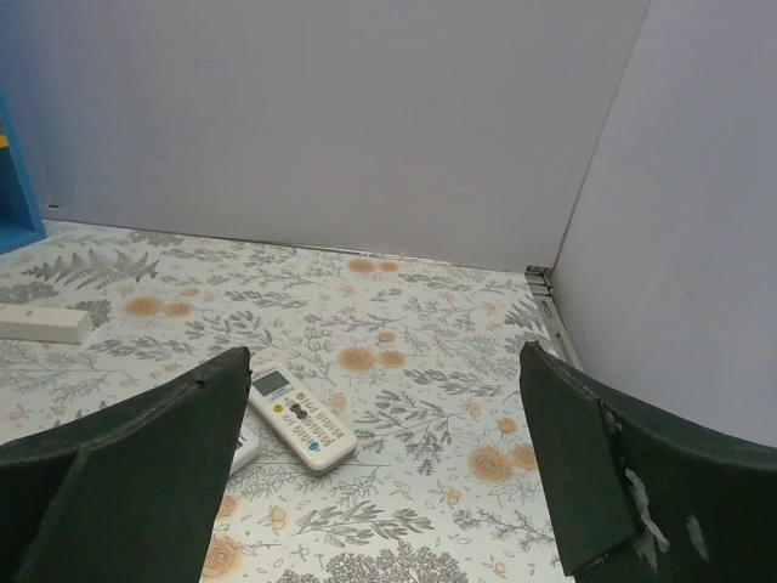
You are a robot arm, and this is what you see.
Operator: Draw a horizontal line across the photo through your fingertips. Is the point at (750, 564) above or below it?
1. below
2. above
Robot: 1. below
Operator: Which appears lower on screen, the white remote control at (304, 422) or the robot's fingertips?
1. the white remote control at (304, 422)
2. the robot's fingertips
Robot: 1. the white remote control at (304, 422)
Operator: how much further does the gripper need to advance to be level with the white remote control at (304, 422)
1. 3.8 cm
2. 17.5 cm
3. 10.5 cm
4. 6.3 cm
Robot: 3. 10.5 cm
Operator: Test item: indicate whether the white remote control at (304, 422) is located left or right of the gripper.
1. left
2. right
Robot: 1. left
